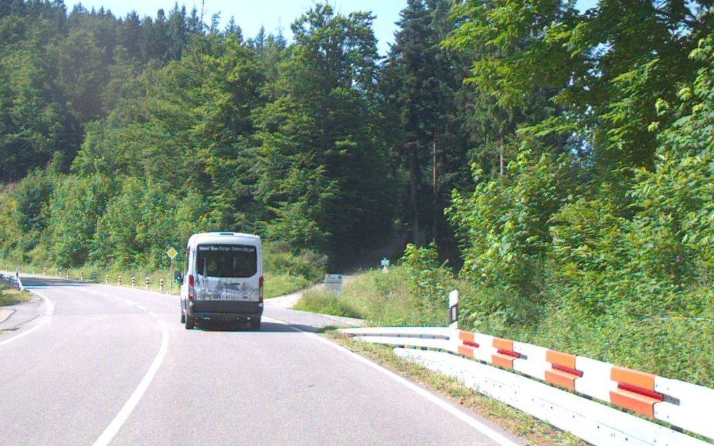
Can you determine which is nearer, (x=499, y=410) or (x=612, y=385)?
(x=612, y=385)

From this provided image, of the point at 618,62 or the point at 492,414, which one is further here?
the point at 618,62

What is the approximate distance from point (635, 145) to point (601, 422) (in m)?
11.0

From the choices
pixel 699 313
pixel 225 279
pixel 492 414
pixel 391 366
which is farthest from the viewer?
pixel 225 279

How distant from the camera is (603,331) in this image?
14.5 m

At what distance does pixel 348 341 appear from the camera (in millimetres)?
23385

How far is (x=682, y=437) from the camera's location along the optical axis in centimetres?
788

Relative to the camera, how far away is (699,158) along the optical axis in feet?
50.2

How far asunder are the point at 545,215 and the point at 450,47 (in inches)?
136

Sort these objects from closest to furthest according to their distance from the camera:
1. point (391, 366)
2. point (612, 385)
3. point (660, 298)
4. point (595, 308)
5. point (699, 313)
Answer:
point (612, 385) → point (699, 313) → point (660, 298) → point (595, 308) → point (391, 366)

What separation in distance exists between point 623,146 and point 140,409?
9.40 meters

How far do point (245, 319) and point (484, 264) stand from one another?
9122 mm

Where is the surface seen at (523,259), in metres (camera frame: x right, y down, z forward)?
(2.88, 0.62, 18.75)

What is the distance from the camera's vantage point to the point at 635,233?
50.6 ft

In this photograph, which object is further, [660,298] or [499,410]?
[660,298]

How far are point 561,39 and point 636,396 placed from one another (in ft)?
34.7

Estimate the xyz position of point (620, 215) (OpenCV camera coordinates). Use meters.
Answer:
(4.05, -0.10, 16.77)

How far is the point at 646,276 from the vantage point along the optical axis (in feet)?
48.2

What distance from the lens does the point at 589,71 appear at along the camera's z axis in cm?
2048

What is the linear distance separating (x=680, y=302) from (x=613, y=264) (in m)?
2.10

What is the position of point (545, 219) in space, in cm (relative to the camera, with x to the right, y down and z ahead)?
(346, -6, 1995)

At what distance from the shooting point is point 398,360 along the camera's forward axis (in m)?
17.9

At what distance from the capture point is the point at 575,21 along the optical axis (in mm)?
19198
